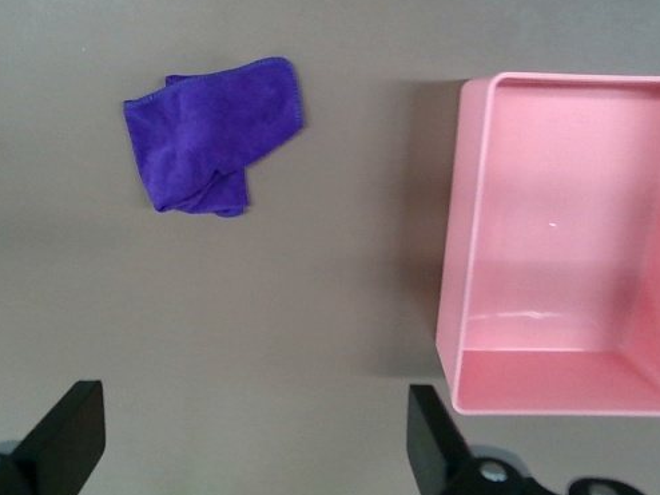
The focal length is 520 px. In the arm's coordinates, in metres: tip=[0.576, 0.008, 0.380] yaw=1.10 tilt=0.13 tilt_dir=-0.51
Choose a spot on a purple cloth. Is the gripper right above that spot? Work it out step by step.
Purple cloth: pixel (205, 127)
Where the gripper would land: (283, 173)
Gap right in the picture: about -0.074 m
Gap up in the picture: about 0.050 m
Picture right, in the arm's axes = (cos(yaw), sin(yaw)) = (cos(1.10), sin(1.10)) = (0.454, 0.891)
Picture up, in the arm's axes = (-sin(yaw), cos(yaw)) = (-0.891, 0.454)
Move = gap right * picture right + gap up * picture up = -0.074 * (0.454, 0.891) + 0.050 * (-0.891, 0.454) = (-0.078, -0.043) m
Target = tip + move = (0.576, 0.008) + (-0.078, -0.043) = (0.498, -0.035) m
Distance to move = sqrt((-0.078)^2 + (-0.043)^2) = 0.089 m
Lined up (within 0.02 m)? 0.089 >= 0.02, so no
